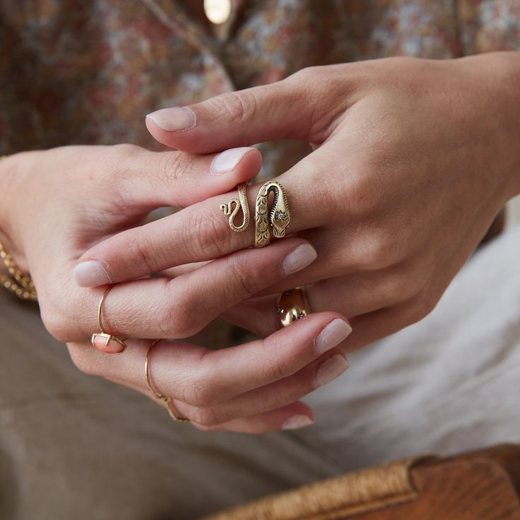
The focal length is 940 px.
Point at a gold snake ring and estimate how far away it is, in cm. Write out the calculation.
Position in the image: (261, 212)
Endpoints: (220, 205), (290, 217)
Size in the image = sqrt((290 - 220)**2 + (217 - 205)**2) = 71 px
True size ~ 2.1 cm
Depth = focal length * true size / size in the image = 940 * 2.1 / 71 = 27.8 cm
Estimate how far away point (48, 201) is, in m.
0.331
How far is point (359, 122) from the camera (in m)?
0.296
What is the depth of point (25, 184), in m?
0.351
